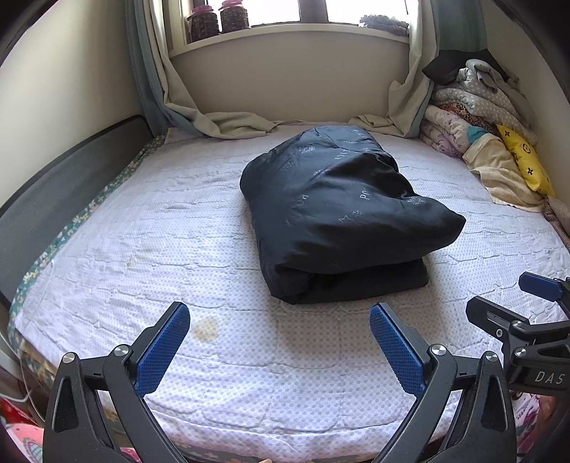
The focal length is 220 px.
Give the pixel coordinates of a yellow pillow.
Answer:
[527,160]

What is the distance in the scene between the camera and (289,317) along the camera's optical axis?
231mm

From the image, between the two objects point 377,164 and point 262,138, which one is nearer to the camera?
point 377,164

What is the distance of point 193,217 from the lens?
16.03 inches

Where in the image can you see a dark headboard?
(53, 185)

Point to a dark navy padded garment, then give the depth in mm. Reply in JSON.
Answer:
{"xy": [335, 214], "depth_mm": 205}

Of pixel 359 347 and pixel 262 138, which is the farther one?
pixel 262 138

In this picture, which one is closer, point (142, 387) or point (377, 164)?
point (142, 387)

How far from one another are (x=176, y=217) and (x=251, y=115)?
2.371 ft

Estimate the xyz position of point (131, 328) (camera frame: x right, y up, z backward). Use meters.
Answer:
(-0.191, -0.113, -0.220)

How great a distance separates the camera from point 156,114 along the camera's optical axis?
920mm

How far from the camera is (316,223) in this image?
202 mm

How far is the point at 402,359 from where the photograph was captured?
0.067 m

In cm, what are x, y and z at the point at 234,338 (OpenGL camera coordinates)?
(-4.8, -10.4, -21.5)

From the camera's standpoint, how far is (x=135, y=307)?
24.6cm

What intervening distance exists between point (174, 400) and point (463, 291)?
379mm

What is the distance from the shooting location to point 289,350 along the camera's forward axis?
201mm

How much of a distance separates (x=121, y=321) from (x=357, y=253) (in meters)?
0.307

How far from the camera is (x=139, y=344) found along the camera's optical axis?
2.62 inches

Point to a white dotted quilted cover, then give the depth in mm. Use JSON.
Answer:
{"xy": [143, 249], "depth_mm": 340}

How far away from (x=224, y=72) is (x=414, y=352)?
3.933 ft
